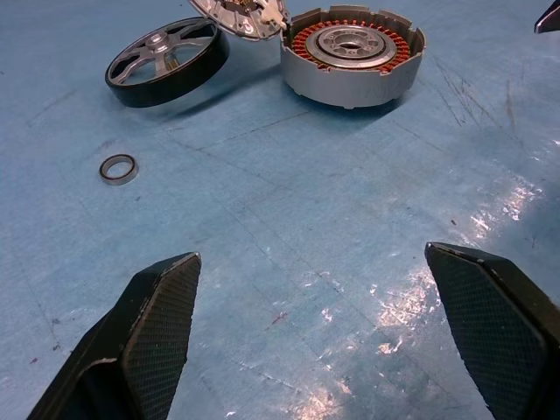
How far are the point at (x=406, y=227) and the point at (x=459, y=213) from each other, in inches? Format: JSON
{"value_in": 1.3}

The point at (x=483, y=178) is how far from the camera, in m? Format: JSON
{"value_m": 0.195}

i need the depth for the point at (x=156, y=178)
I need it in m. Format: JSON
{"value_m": 0.195}

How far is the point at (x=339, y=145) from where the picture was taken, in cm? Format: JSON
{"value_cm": 21.0}

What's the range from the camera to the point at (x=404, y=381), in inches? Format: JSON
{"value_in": 5.2}

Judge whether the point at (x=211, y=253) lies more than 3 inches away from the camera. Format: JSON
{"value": true}

